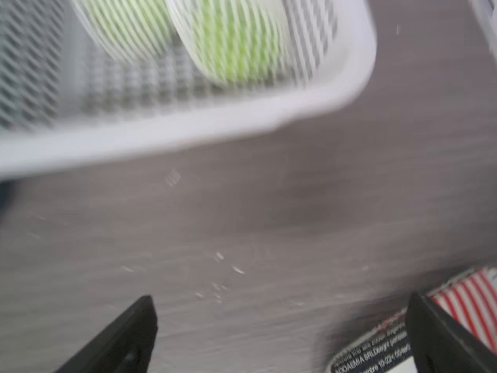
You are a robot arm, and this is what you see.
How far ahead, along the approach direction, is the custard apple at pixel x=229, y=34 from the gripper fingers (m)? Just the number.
0.157
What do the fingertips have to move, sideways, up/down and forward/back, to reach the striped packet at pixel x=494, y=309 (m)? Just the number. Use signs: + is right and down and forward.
+0.135, +0.073, +0.051
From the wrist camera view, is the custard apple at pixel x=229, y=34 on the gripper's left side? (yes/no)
yes
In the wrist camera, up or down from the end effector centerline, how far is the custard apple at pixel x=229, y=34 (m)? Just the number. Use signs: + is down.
-0.076
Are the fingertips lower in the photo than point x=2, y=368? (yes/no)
no
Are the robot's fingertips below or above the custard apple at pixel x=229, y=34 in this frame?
below
